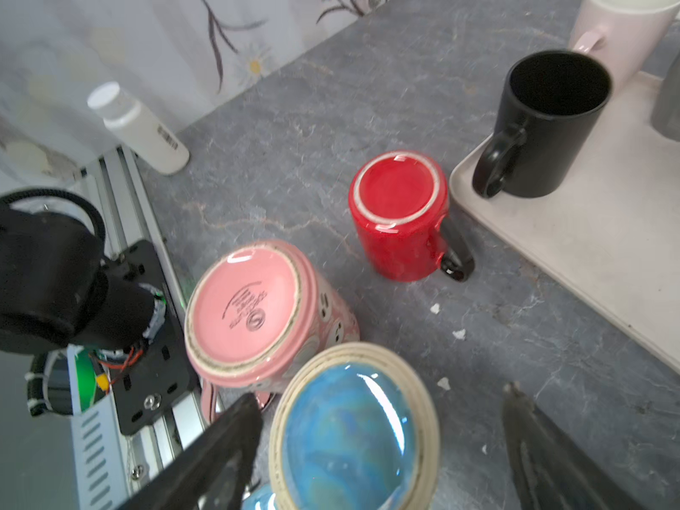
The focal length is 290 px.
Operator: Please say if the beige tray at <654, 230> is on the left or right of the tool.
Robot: Right
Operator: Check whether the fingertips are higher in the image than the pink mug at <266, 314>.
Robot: No
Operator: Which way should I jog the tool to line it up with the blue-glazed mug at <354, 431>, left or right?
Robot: Left
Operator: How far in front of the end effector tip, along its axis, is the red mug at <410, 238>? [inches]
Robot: About 5.7 inches
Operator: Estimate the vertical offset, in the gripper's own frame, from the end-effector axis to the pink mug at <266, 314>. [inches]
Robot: 0.9 inches down
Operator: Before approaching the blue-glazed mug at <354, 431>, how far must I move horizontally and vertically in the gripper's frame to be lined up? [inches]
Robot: 0.5 inches to the left and 1.9 inches down
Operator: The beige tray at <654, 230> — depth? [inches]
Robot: About 10.5 inches
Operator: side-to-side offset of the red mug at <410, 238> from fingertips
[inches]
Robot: 1.0 inches to the right
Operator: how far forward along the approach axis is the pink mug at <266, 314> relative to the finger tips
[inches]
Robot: About 3.0 inches
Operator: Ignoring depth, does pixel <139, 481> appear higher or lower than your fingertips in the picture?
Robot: Lower
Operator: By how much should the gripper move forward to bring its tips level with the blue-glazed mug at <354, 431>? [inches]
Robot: About 0.9 inches
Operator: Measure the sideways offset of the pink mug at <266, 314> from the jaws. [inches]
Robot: 2.7 inches to the left
